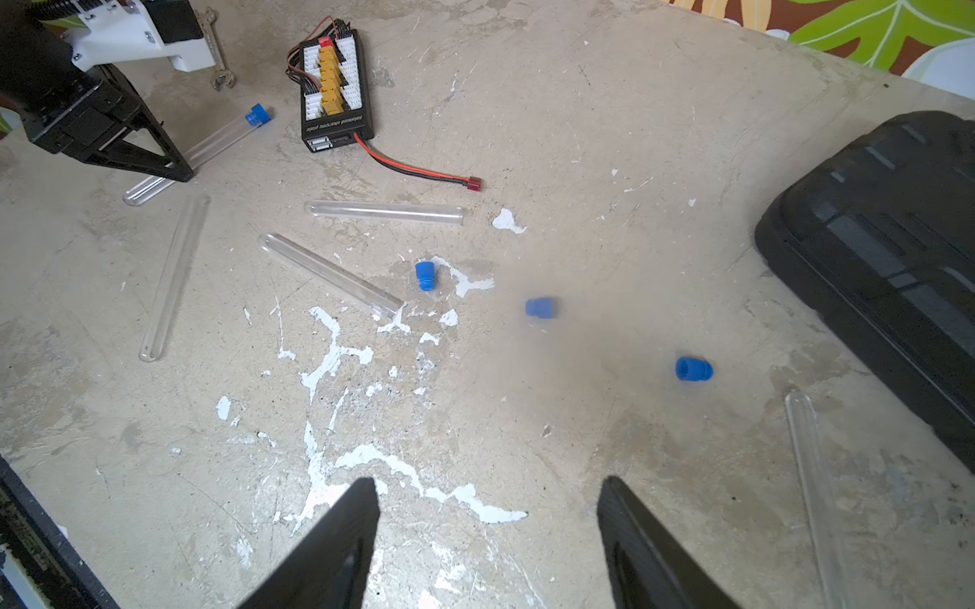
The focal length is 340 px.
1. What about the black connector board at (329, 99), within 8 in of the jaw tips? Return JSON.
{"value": false}
